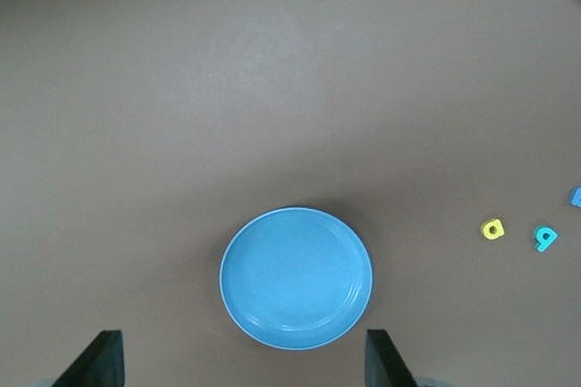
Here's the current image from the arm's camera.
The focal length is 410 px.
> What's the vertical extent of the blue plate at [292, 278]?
Around 2.1 cm
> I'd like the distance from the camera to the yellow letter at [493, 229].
Around 54.0 cm
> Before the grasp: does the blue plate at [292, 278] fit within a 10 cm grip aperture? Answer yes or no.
No
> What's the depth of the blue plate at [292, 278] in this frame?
Around 54.8 cm
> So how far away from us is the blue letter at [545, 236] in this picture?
Around 54.0 cm
